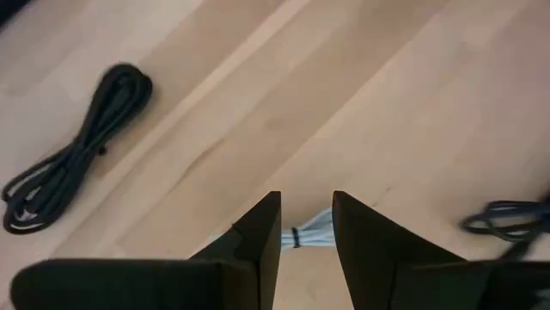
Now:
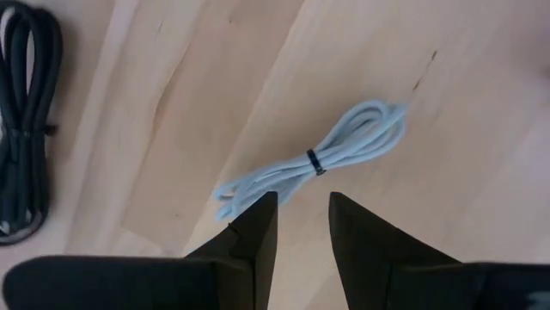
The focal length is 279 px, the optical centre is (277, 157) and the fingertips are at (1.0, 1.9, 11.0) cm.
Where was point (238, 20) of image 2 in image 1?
[271, 127]
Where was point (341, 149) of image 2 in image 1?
[316, 233]
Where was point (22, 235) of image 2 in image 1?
[30, 228]
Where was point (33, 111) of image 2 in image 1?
[104, 135]
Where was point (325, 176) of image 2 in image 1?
[300, 250]
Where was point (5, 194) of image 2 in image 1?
[45, 187]
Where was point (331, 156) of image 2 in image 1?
[307, 236]
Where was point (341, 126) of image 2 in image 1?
[318, 218]
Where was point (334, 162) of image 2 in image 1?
[308, 241]
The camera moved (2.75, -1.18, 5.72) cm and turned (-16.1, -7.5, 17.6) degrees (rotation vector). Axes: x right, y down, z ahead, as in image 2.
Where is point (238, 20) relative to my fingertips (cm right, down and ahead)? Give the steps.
Match in image 1: (271, 127)
Lens distortion: small
Without the rotation = (271, 127) rotated by (16.1, 7.5, -17.6) degrees = (286, 42)
Parallax in x = 286 − 238 = 48 px
Pixels from centre = 286 − 277 = 9 px
Depth = (focal length × move right − pixels from centre × move ahead) / parallax = (279 × 2.75 − 9 × 5.72) / 48 = (767.25 − 51.48) / 48 = 715.77 / 48 = 14.9 cm
Right of the camera = (x − centre x) × depth / focal length = (238 − 277) × 14.9 / 279 = -2.1 cm
Down from the camera = (y − centre y) × depth / focal length = (20 − 157) × 14.9 / 279 = -7.3 cm
Offset = (right, down, depth) − fingertips = (-2.1, -7.3, 14.9) − (1.0, 1.9, 11.0) = (-3.1, -9.2, 3.9) cm
Between the fingers? no
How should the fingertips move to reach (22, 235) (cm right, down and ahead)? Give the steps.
Match in image 1: (30, 228)
Lens distortion: small
Without the rotation = (30, 228) rotated by (16.1, 7.5, -17.6) degrees = (116, 202)
Parallax in x = 116 − 22 = 94 px
Pixels from centre = 116 − 277 = -161 px
Depth = (focal length × move right − pixels from centre × move ahead) / parallax = (279 × 2.75 − (-161) × 5.72) / 94 = (767.25 − (-920.92)) / 94 = 1688.17 / 94 = 18.0 cm
Right of the camera ≈ -16.7 cm
Down from the camera ≈ 5.1 cm
Offset = (right, down, depth) − fingertips = (-16.7, 5.1, 18.0) − (1.0, 1.9, 11.0) = (-17.7, 3.2, 7.0) cm
Between the fingers? no
